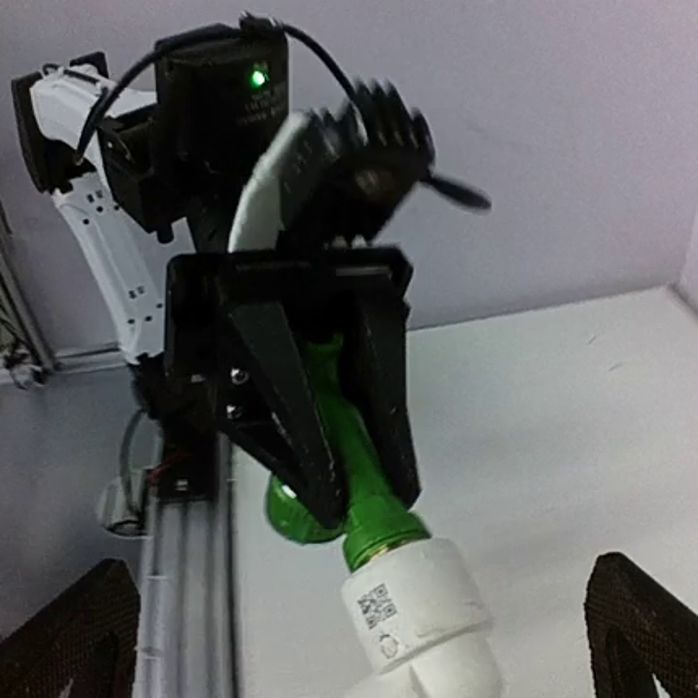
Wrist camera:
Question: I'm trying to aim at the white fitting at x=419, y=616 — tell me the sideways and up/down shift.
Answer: right: 1.2 cm, down: 4.1 cm

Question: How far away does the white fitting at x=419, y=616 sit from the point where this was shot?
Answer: 12.9 cm

